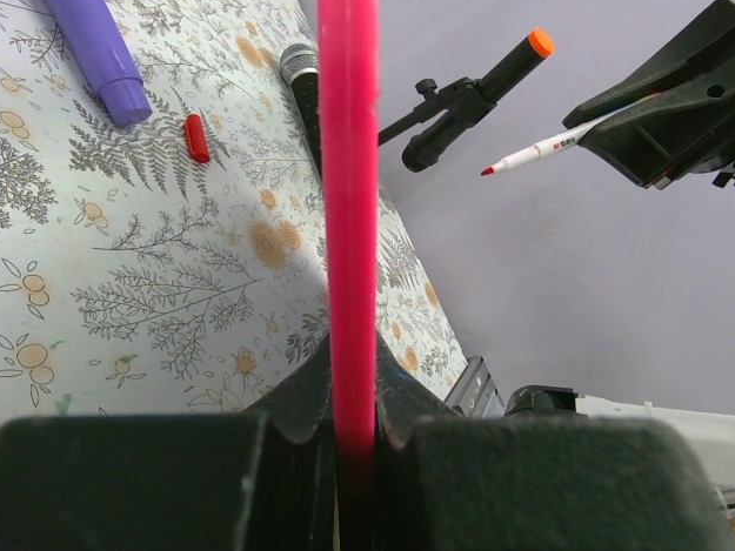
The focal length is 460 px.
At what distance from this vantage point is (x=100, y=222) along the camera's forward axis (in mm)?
264

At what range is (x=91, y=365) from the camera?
225 millimetres

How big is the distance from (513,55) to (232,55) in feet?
1.019

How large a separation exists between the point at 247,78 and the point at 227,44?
4.1 cm

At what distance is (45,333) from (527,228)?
64.2 cm

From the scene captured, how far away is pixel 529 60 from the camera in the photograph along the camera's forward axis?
1.697 ft

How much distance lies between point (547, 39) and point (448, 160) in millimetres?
251

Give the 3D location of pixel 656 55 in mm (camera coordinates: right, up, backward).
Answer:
(175, 133, -280)

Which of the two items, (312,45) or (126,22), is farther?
(312,45)

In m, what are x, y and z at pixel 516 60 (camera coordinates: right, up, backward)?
(0.169, 0.243, -0.522)

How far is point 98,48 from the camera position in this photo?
28.5cm

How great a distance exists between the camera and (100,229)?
26.2cm

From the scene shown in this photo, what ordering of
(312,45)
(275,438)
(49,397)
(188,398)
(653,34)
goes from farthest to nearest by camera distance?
(312,45) → (653,34) → (188,398) → (49,397) → (275,438)

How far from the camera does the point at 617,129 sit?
26.3cm

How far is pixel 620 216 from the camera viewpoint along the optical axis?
0.656 metres

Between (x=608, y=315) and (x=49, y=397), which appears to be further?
(x=608, y=315)

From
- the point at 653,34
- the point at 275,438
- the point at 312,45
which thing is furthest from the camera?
the point at 312,45

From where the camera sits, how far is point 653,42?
0.616 metres

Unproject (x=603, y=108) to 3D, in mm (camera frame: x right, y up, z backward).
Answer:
(137, 97, -268)

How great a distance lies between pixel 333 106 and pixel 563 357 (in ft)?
2.442

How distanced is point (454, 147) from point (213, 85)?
0.418 meters

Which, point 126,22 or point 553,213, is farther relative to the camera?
point 553,213

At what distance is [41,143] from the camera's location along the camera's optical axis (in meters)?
0.252
